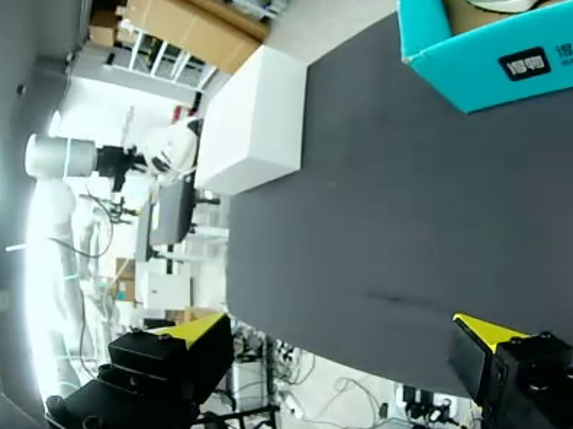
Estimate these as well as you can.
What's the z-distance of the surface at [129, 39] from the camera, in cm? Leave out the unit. 369.5
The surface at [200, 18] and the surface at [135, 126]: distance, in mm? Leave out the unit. 2359
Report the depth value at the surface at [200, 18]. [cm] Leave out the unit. 276.0
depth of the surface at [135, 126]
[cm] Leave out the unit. 445.3
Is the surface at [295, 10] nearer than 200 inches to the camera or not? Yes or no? Yes.
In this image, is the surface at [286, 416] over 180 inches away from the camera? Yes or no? No.
